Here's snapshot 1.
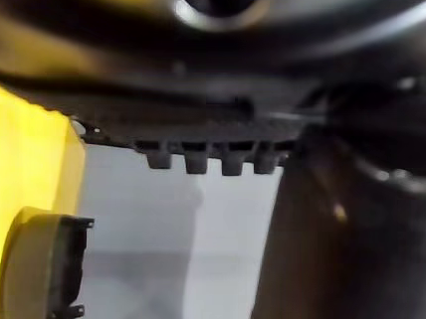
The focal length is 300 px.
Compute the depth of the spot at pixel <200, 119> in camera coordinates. 63 millimetres.
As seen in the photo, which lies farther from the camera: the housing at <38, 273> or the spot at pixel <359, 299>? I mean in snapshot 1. The housing at <38, 273>.
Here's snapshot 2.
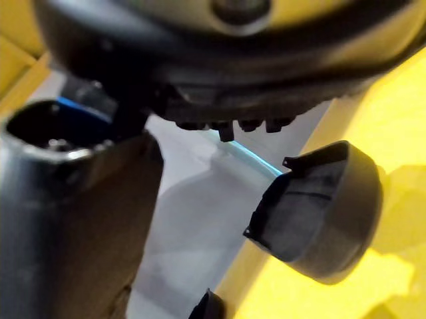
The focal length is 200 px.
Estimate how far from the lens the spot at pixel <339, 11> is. 40 millimetres.
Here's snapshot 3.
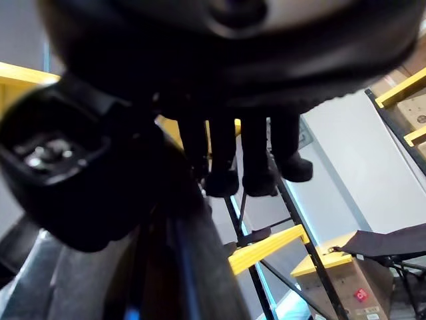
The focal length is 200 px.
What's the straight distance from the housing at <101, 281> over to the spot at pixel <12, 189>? 31 millimetres.
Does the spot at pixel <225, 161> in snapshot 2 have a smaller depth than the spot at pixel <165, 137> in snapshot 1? Nope.
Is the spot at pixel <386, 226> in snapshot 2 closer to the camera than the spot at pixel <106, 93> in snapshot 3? Nope.
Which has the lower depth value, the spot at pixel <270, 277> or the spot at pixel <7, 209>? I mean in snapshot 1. The spot at pixel <270, 277>.
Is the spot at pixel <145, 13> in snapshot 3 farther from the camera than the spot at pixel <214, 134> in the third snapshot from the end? Nope.
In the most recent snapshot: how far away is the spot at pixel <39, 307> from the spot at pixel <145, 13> 73 millimetres.
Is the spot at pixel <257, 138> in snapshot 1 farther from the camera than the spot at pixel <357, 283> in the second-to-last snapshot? Nope.
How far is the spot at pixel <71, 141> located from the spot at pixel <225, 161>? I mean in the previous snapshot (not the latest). 816 millimetres.
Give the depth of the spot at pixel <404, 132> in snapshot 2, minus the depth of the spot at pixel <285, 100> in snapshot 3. 119 millimetres.
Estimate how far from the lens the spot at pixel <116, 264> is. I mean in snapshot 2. 62 millimetres.
